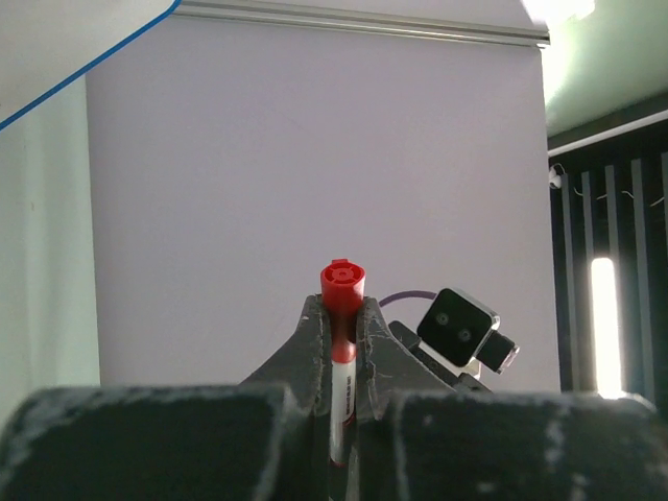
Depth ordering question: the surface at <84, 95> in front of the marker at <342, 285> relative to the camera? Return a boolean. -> False
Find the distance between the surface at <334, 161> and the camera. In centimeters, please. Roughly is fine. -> 87 centimeters
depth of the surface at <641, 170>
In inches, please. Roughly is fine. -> 73 inches
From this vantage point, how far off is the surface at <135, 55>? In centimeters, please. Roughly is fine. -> 79 centimeters
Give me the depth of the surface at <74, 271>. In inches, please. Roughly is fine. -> 25 inches
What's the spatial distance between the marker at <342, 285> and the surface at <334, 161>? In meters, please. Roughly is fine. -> 0.76 meters
